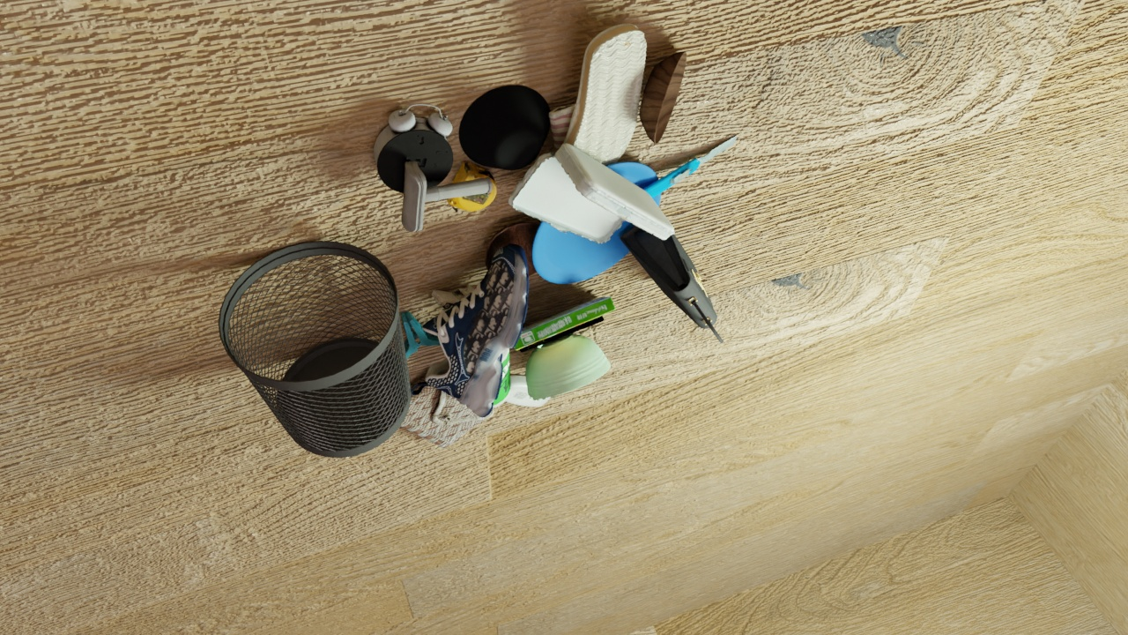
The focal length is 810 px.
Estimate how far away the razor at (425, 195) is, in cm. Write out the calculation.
Edges: (404, 187), (494, 187)
Actual size across the line of sight ~ 11.4 cm
Apparent size = 494 - 404 = 90 px
Depth = focal length * actual size / apparent size = 810 * 11.4 / 90 = 102.6 cm
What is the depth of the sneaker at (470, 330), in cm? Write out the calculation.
Edges: (517, 245), (463, 404)
Actual size across the line of sight ~ 24.5 cm
Apparent size = sqrt((517 - 463)**2 + (404 - 245)**2) = 168 px
Depth = focal length * actual size / apparent size = 810 * 24.5 / 168 = 118.1 cm
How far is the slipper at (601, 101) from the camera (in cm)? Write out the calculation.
Edges: (631, 24), (600, 162)
Actual size across the line of sight ~ 17.9 cm
Apparent size = sqrt((631 - 600)**2 + (162 - 24)**2) = 141 px
Depth = focal length * actual size / apparent size = 810 * 17.9 / 141 = 102.8 cm
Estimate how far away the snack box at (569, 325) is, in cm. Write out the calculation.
Edges: (514, 344), (614, 305)
Actual size across the line of sight ~ 17.2 cm
Apparent size = sqrt((614 - 514)**2 + (344 - 305)**2) = 107 px
Depth = focal length * actual size / apparent size = 810 * 17.2 / 107 = 130.2 cm
